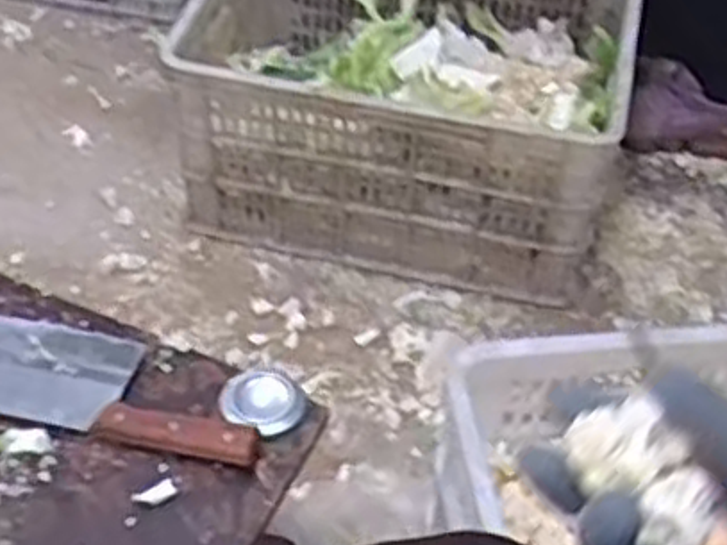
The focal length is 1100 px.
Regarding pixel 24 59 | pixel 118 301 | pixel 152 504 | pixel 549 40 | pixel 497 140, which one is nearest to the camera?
pixel 152 504

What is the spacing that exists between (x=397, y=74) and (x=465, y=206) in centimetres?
17.7

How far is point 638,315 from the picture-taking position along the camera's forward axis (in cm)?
139.3

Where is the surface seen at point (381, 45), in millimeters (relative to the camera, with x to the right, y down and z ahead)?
(22, -279, 1340)

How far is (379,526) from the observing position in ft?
3.576

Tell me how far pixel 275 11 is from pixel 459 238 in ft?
1.638

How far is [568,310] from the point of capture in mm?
1399

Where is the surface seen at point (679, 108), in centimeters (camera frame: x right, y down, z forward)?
(47.0, -24.5, 163.1)

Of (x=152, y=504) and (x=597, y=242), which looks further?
(x=597, y=242)

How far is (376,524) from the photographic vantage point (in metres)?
1.091

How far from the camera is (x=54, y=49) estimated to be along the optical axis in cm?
174.8

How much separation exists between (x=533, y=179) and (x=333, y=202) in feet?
0.823

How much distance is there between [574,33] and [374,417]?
63.6 cm

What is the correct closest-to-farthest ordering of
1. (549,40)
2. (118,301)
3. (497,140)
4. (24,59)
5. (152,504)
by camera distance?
(152,504), (497,140), (118,301), (549,40), (24,59)

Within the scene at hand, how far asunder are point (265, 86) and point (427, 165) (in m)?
0.210

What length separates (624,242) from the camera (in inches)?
58.79

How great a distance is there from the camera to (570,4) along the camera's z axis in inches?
58.78

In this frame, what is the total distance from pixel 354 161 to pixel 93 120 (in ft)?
1.659

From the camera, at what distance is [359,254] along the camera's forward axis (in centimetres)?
141.2

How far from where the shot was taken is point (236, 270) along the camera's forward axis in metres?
1.407

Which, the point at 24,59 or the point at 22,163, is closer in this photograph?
the point at 22,163

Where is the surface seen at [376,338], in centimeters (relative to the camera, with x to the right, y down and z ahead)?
(1.5, 7.9, 132.2)

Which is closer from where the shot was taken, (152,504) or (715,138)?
(152,504)
